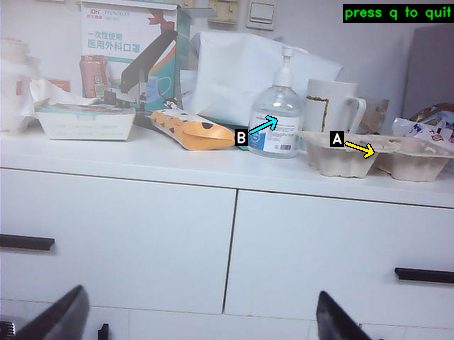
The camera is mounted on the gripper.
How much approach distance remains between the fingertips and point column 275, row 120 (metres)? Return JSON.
{"result_m": 0.389}
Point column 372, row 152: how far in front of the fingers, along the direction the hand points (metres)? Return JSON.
{"result_m": 0.314}
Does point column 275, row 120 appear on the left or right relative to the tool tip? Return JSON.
{"result": "right"}
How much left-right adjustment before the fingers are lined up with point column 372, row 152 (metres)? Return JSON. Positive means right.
{"right_m": 0.188}
